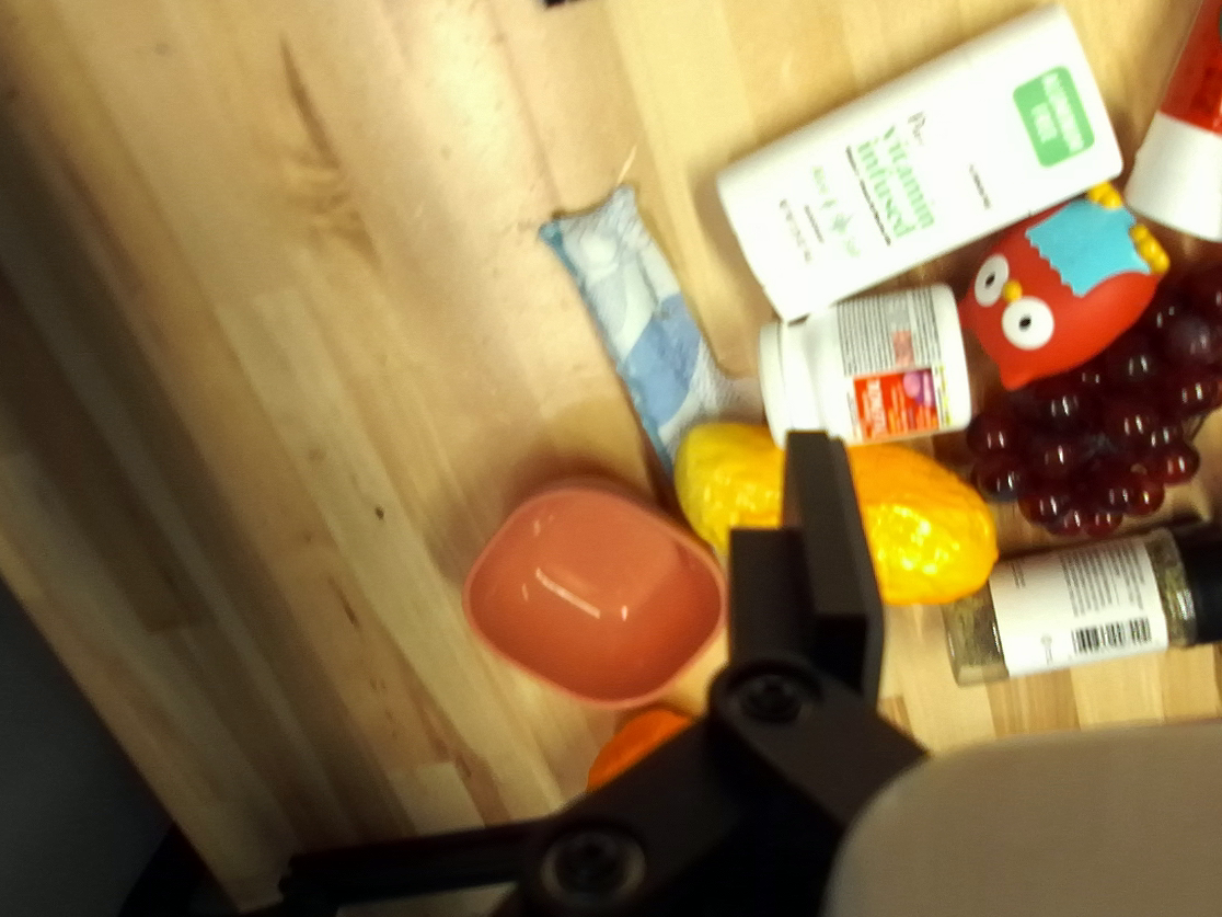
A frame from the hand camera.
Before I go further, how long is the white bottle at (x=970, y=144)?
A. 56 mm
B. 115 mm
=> B.
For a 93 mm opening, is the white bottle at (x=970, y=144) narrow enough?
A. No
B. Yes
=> B.
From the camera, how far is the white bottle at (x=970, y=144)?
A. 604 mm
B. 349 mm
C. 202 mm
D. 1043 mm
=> B.
